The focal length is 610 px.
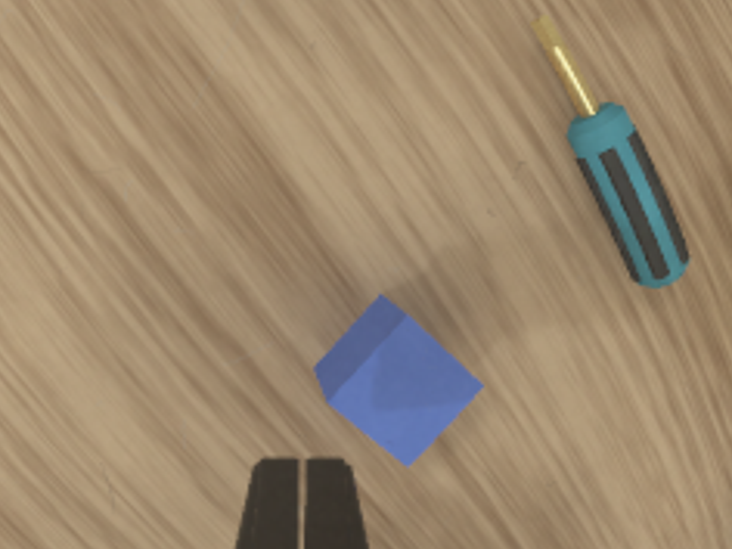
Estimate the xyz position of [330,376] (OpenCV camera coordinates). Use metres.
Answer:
(-0.010, 0.028, 0.163)

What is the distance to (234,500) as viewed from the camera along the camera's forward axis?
181 millimetres

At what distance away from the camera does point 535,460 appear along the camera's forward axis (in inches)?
7.92

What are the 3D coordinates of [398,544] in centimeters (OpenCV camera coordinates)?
(1.2, 9.2, 19.6)

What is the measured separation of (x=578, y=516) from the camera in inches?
8.26

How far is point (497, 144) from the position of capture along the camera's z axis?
18.2 centimetres

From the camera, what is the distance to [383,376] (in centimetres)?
15.3

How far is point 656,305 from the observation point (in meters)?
0.202

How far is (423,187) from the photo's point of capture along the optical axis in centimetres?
17.9

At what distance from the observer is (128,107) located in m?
0.158
